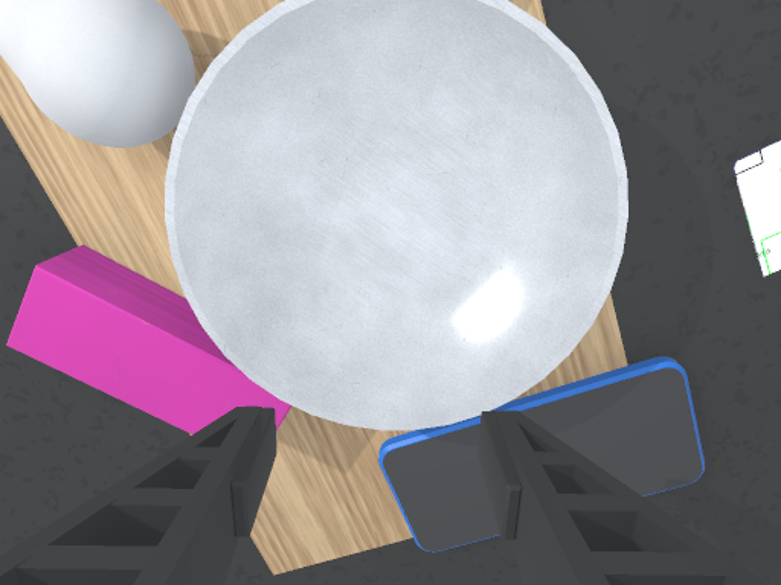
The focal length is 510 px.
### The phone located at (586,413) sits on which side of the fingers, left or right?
right

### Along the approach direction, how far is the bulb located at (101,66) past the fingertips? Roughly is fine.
7 cm

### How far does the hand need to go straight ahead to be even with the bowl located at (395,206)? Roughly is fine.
11 cm

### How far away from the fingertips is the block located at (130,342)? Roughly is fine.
13 cm

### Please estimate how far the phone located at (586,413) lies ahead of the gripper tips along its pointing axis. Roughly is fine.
11 cm

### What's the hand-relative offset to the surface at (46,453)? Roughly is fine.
left 16 cm; down 10 cm; forward 13 cm

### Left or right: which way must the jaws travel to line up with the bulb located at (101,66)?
left

